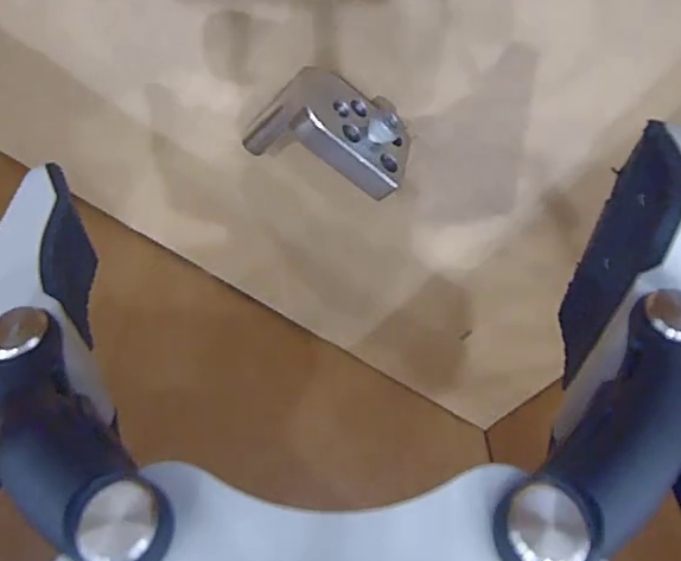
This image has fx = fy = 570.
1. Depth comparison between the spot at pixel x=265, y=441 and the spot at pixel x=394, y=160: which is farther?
spot at pixel x=265, y=441
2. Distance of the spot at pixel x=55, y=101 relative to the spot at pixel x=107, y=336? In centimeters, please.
7.7
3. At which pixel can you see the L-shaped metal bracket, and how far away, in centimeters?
x=332, y=132, 15.9 cm
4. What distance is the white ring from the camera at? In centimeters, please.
Not visible.
